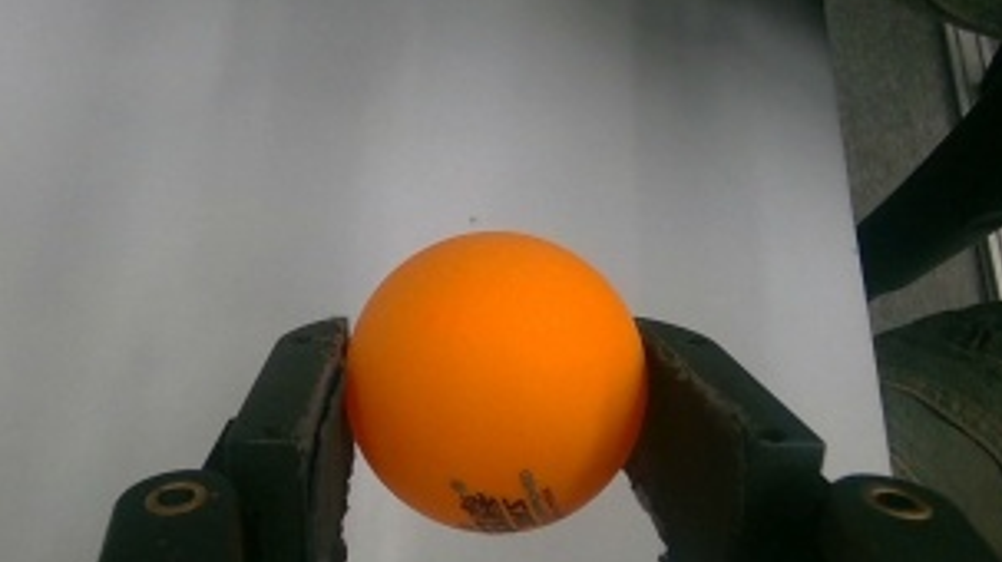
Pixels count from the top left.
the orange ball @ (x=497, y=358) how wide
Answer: 3.3 centimeters
